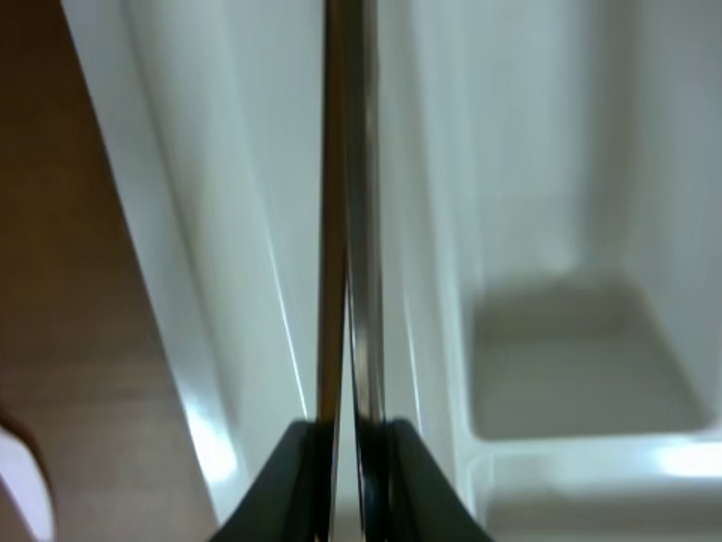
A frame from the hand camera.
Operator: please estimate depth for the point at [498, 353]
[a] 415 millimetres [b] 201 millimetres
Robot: [b]
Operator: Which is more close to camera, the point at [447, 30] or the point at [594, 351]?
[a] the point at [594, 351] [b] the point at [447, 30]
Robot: [b]
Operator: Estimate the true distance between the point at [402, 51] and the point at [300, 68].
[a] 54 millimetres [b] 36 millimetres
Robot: [b]
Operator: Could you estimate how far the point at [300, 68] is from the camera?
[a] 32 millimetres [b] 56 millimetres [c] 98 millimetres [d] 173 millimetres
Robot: [d]
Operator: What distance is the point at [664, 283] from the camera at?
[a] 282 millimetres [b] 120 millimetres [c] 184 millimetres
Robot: [c]
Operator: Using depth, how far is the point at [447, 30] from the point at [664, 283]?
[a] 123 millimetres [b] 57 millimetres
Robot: [a]
